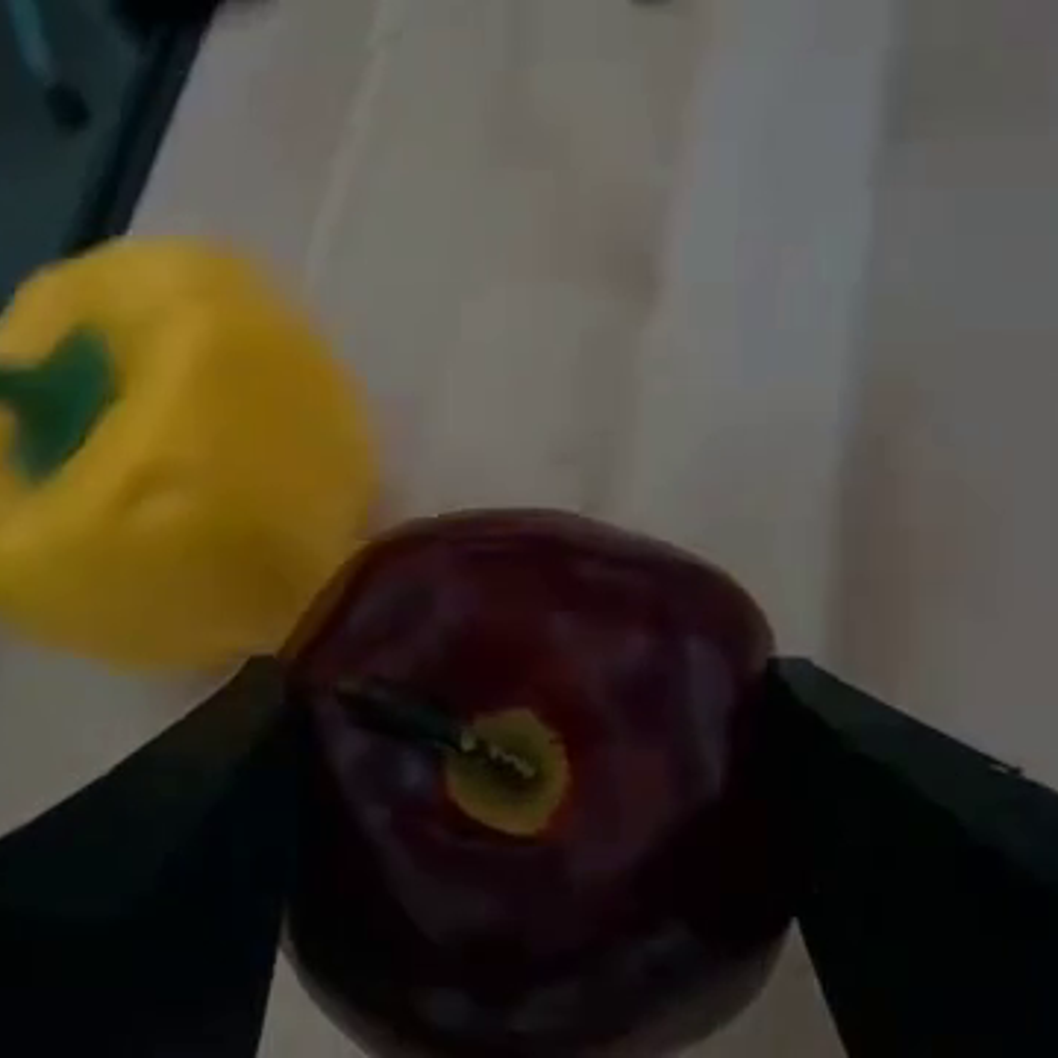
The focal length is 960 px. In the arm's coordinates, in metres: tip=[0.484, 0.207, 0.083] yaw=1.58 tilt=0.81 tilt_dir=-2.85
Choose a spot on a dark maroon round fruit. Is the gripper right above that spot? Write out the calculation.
Dark maroon round fruit: pixel (524, 780)
Going straight down, the gripper lands at: (537, 698)
Error right in the picture ≈ 0.002 m
Error up in the picture ≈ -0.012 m
Picture right, in the arm's axes = (cos(yaw), sin(yaw)) = (cos(1.58), sin(1.58)) = (-0.009, 1.000)
Picture up, in the arm's axes = (-sin(yaw), cos(yaw)) = (-1.000, -0.009)
Move = error right * picture right + error up * picture up = 0.002 * (-0.009, 1.000) + (-0.012) * (-1.000, -0.009) = (0.012, 0.002) m
Goal = tip + move = (0.484, 0.207) + (0.012, 0.002) = (0.496, 0.209) m
Distance to move = sqrt(0.012^2 + 0.002^2) = 0.012 m
Lined up (within 0.02 m)? 0.012 < 0.02, so yes
